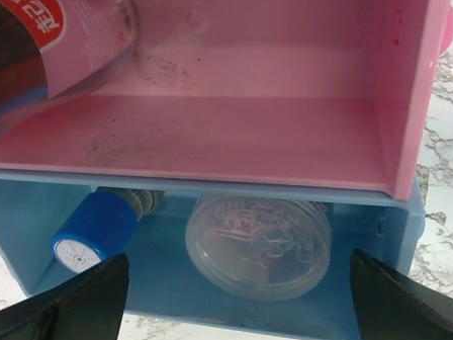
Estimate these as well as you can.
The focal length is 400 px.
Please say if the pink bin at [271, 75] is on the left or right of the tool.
Going by the photo, right.
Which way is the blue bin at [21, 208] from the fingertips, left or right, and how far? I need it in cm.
Roughly 9.5cm left for the blue bin at [21, 208].
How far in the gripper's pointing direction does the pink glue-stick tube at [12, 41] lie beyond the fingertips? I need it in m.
0.029m from the fingertips.
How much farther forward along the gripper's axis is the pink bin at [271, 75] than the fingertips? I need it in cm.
Approximately 7.5cm.
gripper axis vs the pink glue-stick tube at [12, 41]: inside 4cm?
no
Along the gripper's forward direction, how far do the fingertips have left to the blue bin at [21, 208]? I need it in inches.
Around 1.2in forward.
